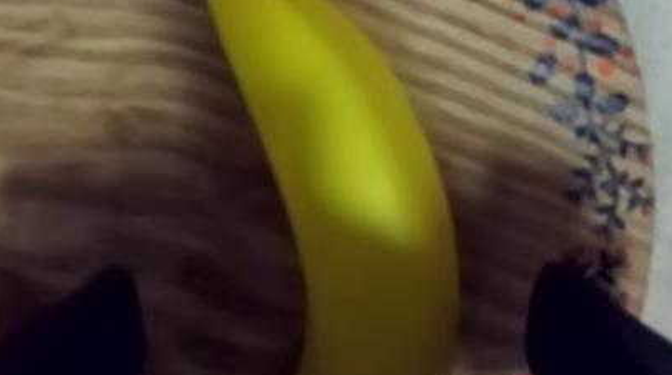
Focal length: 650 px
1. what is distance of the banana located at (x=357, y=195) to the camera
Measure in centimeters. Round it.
11 centimeters.
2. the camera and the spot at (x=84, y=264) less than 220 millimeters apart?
Yep.
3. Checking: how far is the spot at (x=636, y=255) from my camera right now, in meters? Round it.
0.14 meters.
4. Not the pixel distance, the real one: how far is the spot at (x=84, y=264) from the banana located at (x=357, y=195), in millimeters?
77 millimeters.
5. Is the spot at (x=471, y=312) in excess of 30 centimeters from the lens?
Nope.
